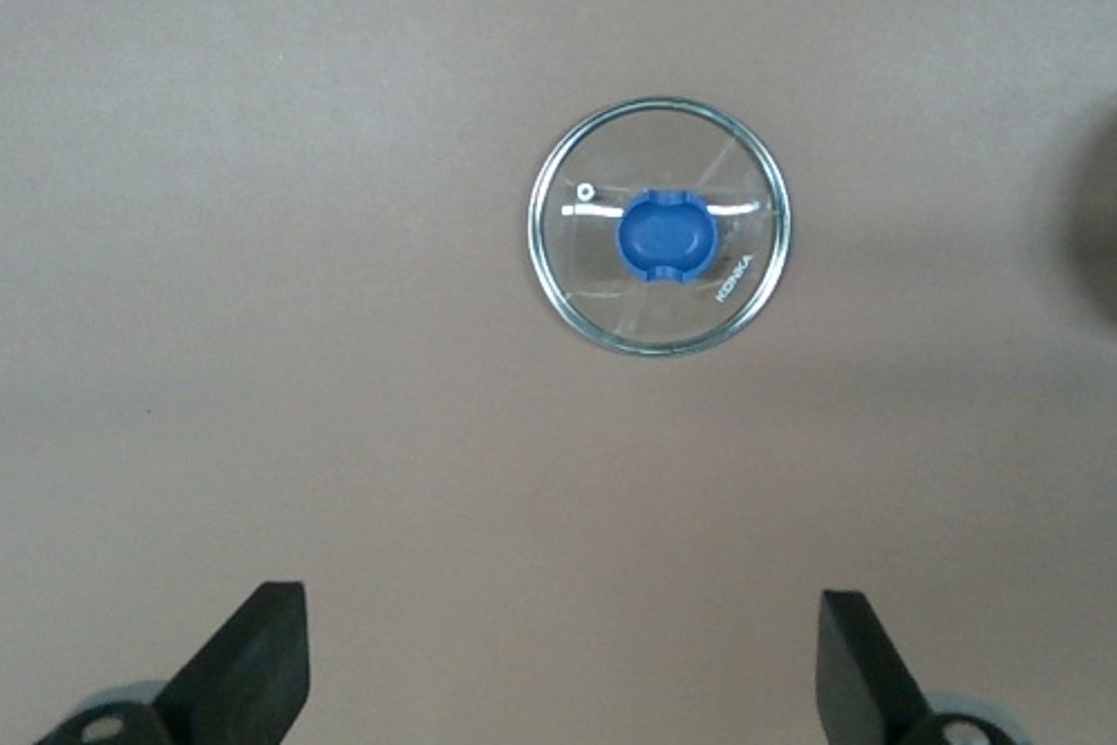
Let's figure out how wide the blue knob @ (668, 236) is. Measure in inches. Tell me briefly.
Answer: 2.4 inches wide.
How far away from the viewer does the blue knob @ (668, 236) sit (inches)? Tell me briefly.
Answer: Roughly 20.7 inches from the viewpoint.
